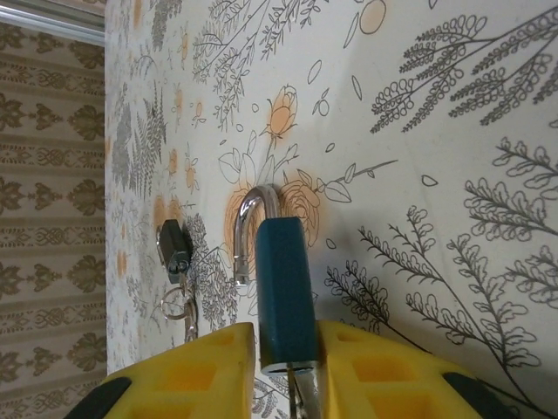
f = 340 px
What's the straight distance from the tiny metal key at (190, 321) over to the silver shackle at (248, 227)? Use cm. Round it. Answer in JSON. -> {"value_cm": 9}
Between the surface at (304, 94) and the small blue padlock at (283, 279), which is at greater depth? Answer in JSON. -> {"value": "surface at (304, 94)"}
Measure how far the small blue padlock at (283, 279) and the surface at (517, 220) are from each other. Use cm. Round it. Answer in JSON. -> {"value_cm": 5}
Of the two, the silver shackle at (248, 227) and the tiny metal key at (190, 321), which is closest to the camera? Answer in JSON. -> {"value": "silver shackle"}
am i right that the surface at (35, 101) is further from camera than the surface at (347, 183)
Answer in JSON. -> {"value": true}
